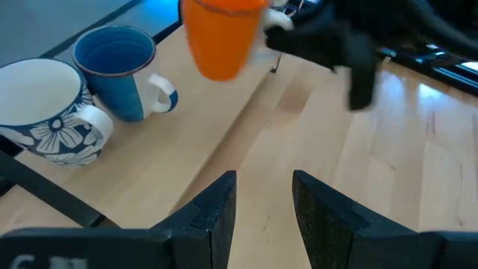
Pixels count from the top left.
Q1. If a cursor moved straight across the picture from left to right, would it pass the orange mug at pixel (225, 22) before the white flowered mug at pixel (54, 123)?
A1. no

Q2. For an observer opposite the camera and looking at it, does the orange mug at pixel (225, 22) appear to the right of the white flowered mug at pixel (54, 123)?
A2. no

